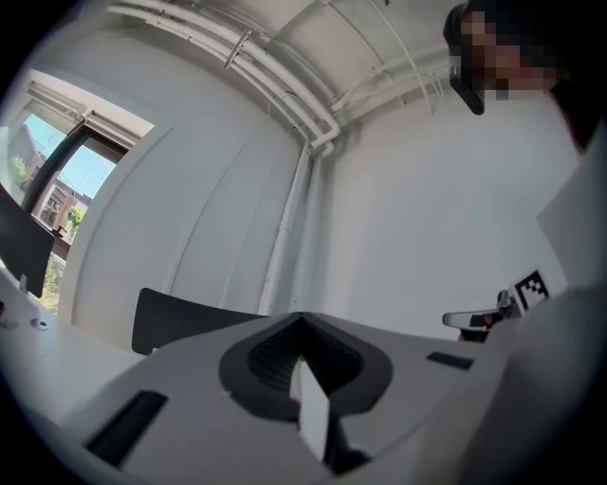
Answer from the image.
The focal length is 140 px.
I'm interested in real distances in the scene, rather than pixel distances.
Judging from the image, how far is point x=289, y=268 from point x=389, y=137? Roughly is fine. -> 1.8 m
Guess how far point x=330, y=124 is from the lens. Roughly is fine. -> 1.2 m
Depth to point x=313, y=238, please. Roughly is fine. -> 1.4 m
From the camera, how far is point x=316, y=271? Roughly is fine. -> 1.3 m
